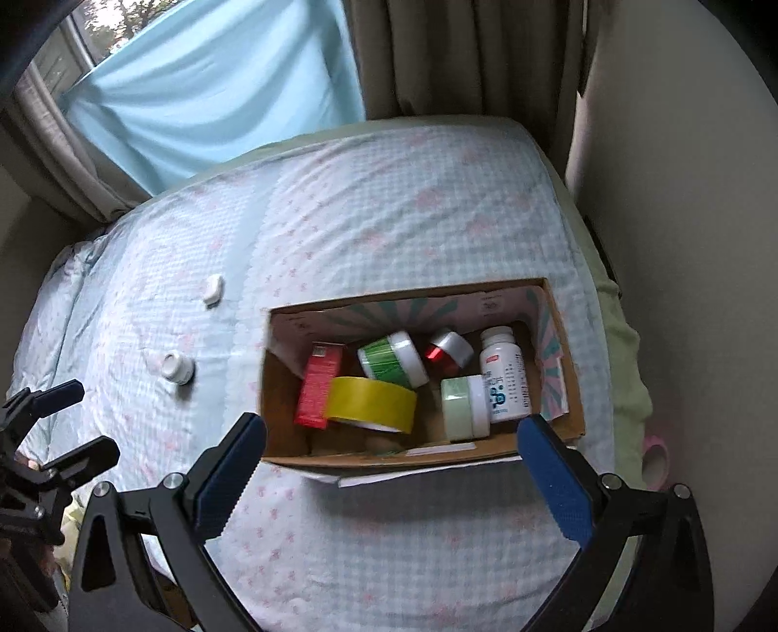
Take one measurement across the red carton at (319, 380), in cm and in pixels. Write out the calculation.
Real span ≈ 9.9 cm
Opposite edges: (308, 427), (328, 344)
Span in pixels = sqrt((328 - 308)^2 + (427 - 344)^2) = 85 px
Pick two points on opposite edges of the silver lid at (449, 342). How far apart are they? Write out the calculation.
Real span ≈ 4.6 cm
Opposite edges: (437, 332), (469, 359)
Span in pixels = sqrt((469 - 437)^2 + (359 - 332)^2) = 42 px
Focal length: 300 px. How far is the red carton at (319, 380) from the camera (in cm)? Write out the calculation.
Depth = focal length * real span / span in pixels = 300 * 9.9 / 85 = 34.9 cm
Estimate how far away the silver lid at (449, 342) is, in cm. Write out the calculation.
Depth = focal length * real span / span in pixels = 300 * 4.6 / 42 = 32.9 cm
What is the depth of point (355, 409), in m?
0.28
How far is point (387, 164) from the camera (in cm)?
51.9
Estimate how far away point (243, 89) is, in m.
0.64
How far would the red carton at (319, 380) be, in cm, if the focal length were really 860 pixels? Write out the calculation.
Depth = focal length * real span / span in pixels = 860 * 9.9 / 85 = 100.2 cm
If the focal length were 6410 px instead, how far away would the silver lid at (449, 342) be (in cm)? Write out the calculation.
Depth = focal length * real span / span in pixels = 6410 * 4.6 / 42 = 702.0 cm
